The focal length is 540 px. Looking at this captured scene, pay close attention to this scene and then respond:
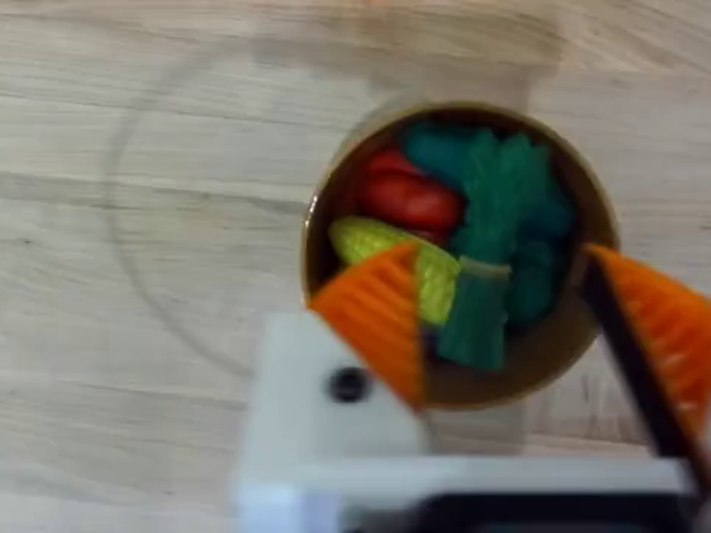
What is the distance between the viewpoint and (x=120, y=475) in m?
0.364

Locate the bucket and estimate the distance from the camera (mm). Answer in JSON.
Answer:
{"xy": [566, 348], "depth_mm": 260}

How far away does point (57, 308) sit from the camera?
1.178 ft

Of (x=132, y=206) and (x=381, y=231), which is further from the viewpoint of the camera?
(x=132, y=206)

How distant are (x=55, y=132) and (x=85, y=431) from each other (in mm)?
198

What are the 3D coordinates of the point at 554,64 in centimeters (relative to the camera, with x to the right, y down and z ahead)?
(12.0, -12.1, 32.4)

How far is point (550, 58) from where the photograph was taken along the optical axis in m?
0.324

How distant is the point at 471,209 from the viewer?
0.862 ft

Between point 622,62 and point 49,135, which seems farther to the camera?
point 49,135

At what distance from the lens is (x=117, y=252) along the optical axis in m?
0.353

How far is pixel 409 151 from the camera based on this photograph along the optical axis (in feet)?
0.887

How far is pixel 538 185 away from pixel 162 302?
0.797ft

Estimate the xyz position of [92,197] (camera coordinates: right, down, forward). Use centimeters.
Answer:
(-17.0, -4.4, 35.1)

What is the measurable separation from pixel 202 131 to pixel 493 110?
0.612 feet

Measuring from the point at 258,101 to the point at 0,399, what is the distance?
0.264 metres

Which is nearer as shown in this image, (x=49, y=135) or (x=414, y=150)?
(x=414, y=150)

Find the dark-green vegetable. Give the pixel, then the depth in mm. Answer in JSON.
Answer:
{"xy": [502, 200], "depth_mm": 251}

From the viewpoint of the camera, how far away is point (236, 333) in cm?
35.3

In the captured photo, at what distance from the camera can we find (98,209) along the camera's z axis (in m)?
0.352
